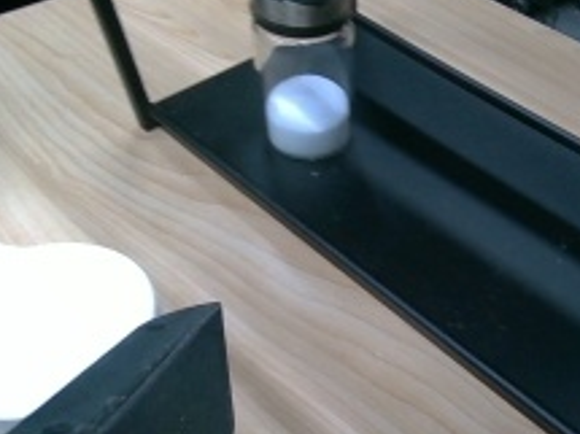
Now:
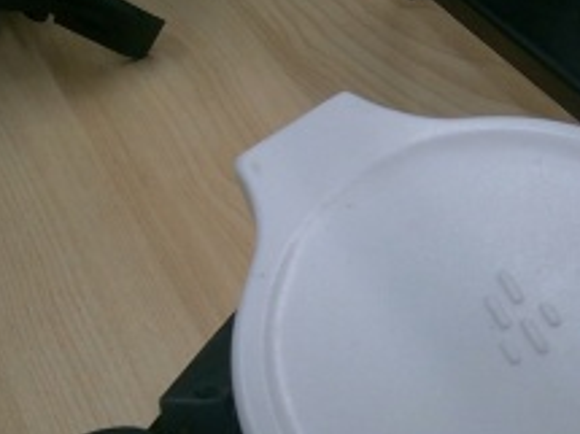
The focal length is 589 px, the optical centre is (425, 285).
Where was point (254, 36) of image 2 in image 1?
[19, 169]
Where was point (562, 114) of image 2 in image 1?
[252, 207]
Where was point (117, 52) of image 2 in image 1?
out of view
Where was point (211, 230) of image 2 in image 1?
out of view
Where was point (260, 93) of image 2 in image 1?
[23, 213]
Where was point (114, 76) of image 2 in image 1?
out of view
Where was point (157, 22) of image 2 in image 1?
out of view
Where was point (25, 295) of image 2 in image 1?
out of view
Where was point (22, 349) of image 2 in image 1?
out of view
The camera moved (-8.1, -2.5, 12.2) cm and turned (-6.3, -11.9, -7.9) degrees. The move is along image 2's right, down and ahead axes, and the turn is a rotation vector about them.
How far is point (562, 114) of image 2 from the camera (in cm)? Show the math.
In image 1: (252, 207)
Lens distortion: small
Corrected for the turn = (252, 207) rotated by (6.3, 11.9, 7.9) degrees = (393, 129)
Shift in x = 393 - 562 = -169 px
Pixels from centre = 393 - 425 = -32 px
Depth = (focal length × move right - pixels from centre × move ahead) / shift = (589 × (-8.1) - (-32) × 12.2) / (-169) = (-4770.9 - (-390.4)) / (-169) = -4380.5 / (-169) = 25.9 cm
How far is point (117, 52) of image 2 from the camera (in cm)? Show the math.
In image 1: out of view, so can't triangulate
Estimated depth ≈ 27.3 cm
